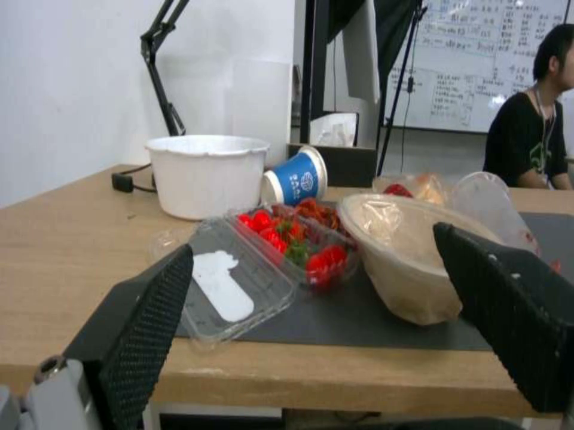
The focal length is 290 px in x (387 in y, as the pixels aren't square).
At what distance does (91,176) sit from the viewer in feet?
2.259

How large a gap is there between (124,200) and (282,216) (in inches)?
12.63

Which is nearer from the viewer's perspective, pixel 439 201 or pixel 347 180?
pixel 439 201

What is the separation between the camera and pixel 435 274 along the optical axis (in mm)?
210

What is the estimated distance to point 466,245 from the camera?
0.322ft

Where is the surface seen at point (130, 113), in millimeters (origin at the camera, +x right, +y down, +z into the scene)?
(-437, -221, 801)

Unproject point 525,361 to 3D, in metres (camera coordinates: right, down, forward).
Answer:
(0.061, 0.027, 0.074)

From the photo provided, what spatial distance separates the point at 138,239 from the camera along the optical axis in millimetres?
407

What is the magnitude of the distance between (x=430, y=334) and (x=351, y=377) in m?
0.095

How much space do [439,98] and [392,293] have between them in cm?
273.2

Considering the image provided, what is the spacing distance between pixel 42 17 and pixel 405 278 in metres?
0.985

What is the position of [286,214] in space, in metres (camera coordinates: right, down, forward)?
(-0.002, -0.007, 0.456)

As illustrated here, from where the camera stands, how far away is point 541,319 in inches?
2.71

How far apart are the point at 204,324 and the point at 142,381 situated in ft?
0.596

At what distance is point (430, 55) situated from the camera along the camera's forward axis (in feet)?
8.093

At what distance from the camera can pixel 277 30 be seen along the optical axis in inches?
29.96

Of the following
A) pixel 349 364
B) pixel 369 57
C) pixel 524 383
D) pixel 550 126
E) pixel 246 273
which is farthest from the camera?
pixel 550 126

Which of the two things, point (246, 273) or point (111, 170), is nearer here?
point (246, 273)

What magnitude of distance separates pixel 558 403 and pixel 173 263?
0.108 metres

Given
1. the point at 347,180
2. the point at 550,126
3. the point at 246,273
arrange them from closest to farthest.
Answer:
the point at 246,273 → the point at 347,180 → the point at 550,126

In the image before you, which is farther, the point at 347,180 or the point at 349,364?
the point at 347,180

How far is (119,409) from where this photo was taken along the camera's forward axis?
0.070m

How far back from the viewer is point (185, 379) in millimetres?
215
